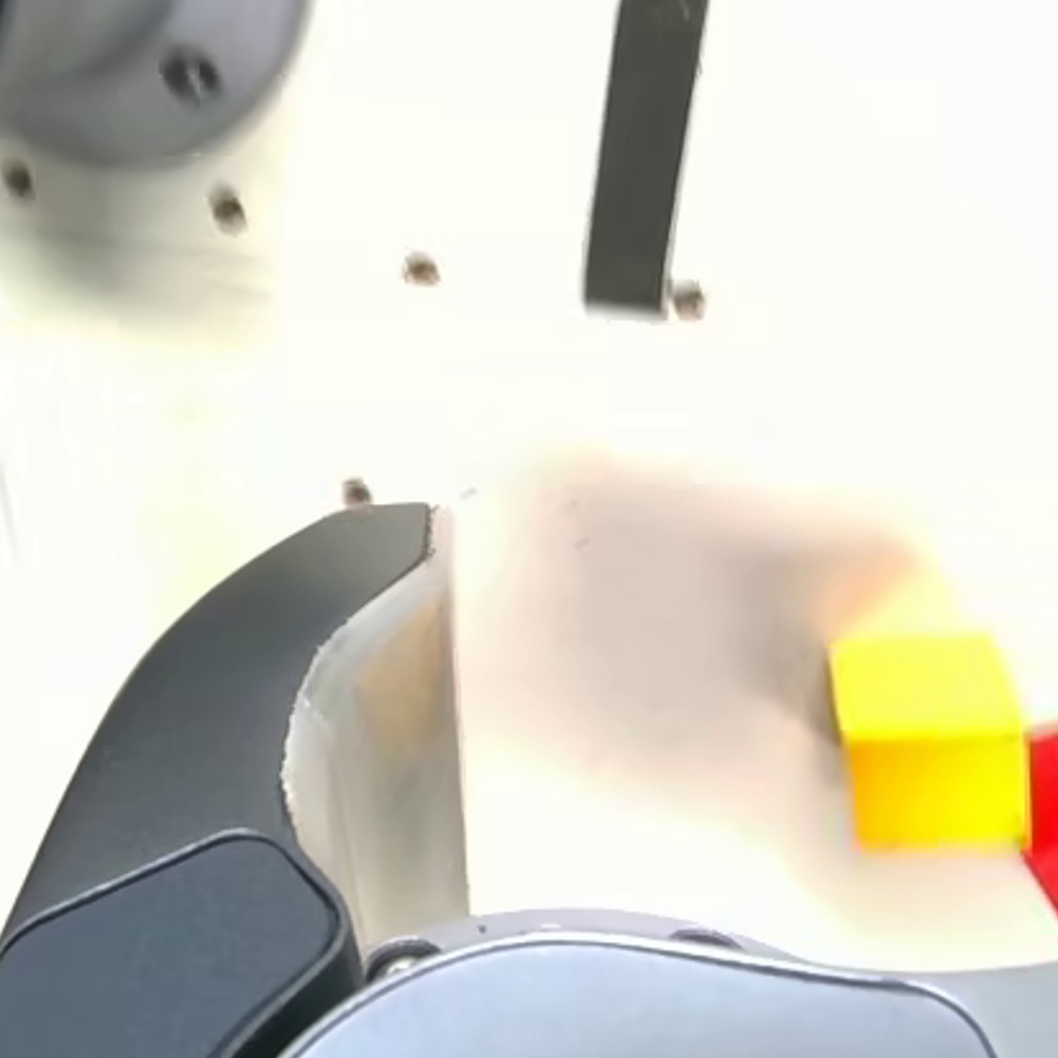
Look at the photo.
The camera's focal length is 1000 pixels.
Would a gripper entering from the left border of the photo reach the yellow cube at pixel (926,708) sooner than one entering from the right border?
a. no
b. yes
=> a
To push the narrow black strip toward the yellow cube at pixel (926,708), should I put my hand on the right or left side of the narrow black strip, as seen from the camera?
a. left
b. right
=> a
